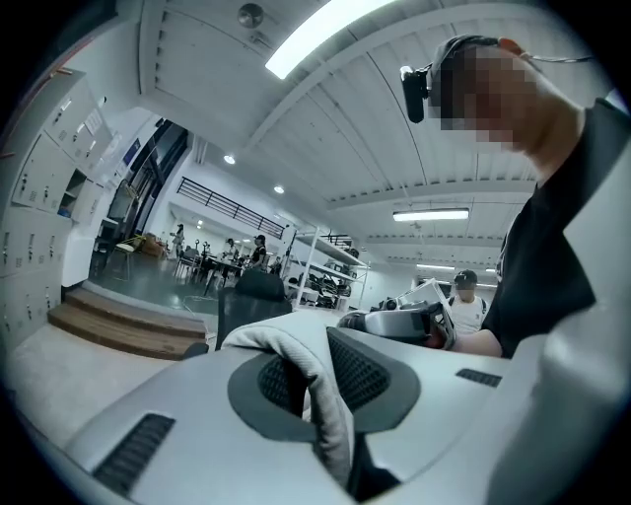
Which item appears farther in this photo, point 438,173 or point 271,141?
point 271,141

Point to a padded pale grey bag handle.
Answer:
[315, 395]

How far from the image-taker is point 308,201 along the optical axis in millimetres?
2951

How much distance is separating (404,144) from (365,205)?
4.265ft

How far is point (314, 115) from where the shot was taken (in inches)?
53.25

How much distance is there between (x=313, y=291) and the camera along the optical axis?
7.524 ft

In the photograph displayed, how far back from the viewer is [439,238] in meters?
3.047

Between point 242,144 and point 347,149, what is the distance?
5.117 ft

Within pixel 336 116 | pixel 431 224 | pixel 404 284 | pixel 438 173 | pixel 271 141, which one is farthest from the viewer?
pixel 404 284

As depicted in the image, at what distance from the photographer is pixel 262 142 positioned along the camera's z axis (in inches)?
74.79

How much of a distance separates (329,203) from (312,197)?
467 millimetres

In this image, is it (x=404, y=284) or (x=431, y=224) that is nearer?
(x=431, y=224)

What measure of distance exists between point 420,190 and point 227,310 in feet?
8.843

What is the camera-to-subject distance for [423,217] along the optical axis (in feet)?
6.590

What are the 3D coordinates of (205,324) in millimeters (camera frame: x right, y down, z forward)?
(-1572, 993, 1661)

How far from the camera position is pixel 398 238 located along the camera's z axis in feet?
12.467

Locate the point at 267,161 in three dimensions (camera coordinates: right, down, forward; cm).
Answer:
(-83.5, -152.1, 214.3)

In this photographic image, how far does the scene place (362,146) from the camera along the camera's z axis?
161.2cm
